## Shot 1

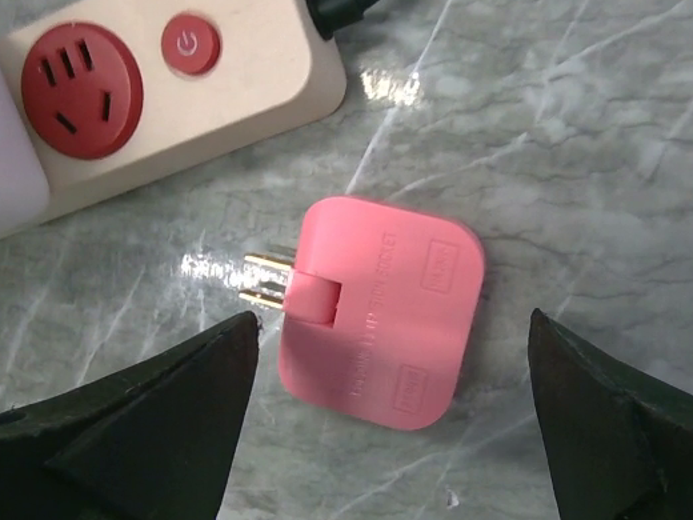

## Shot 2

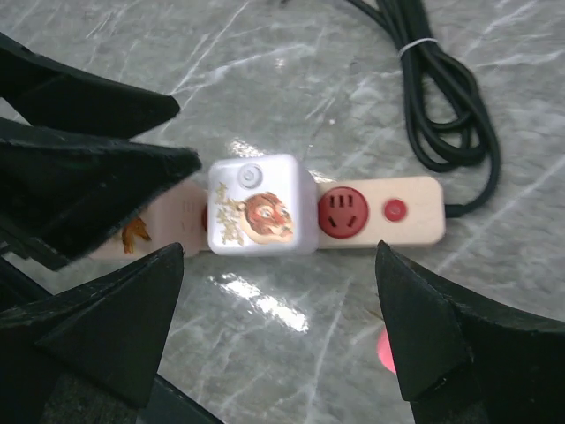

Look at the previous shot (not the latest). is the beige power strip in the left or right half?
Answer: Left.
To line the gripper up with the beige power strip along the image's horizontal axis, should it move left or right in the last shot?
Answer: Right.
